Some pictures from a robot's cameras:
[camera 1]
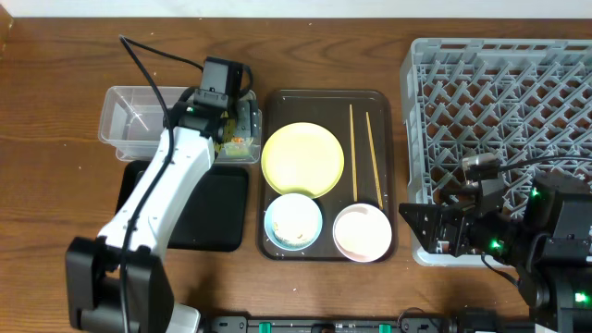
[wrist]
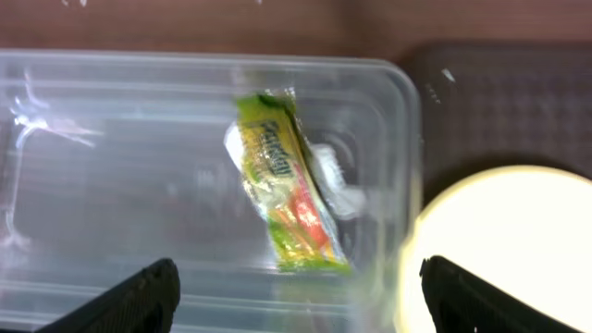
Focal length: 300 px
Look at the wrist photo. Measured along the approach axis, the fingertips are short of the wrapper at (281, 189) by 9.7cm.
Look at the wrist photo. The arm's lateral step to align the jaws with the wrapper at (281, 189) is 1.0cm left.
